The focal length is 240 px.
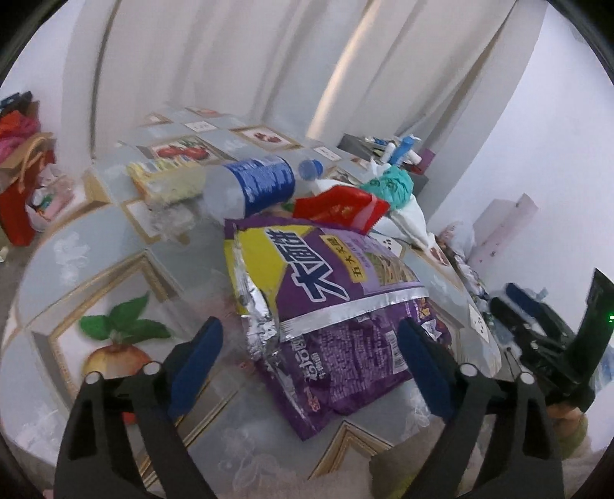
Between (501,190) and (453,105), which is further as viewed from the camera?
(501,190)

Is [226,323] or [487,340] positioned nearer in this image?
[226,323]

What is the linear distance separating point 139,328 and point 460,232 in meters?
1.762

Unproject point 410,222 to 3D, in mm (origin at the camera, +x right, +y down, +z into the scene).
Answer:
(157, -55, 333)

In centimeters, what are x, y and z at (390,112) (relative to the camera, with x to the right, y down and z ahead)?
(47.7, -83.2, 110.0)

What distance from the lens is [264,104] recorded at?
909mm

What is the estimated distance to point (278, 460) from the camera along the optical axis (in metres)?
0.115

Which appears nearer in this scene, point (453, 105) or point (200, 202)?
point (200, 202)

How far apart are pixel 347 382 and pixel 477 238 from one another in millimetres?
1827

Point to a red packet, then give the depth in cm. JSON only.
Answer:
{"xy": [342, 207], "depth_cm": 24.9}

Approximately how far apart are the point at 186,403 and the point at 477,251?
6.004ft

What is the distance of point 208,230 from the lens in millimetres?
229

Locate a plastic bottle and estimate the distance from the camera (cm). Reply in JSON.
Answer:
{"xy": [250, 188], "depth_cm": 19.5}

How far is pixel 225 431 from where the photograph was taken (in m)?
0.117

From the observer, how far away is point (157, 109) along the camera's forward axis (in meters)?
0.399

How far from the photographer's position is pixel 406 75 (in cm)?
90.1

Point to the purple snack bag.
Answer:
(338, 319)

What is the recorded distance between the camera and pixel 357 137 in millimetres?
1122

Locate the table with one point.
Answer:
(96,246)

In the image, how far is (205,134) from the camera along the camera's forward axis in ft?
1.243

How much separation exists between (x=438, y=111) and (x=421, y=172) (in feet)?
1.651

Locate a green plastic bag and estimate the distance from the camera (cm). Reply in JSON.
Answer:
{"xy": [392, 184], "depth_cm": 30.7}
